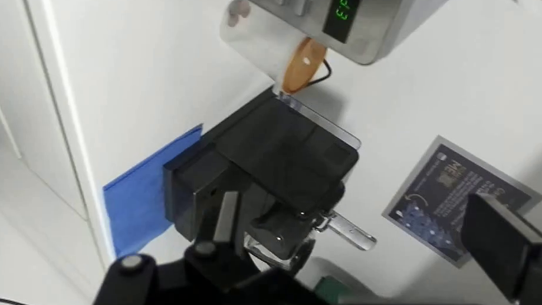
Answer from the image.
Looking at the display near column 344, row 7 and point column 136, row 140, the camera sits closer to the display near column 344, row 7.
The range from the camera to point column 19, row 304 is 118 cm.
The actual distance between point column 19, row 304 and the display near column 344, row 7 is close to 124 cm.
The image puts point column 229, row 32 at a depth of 61 cm.
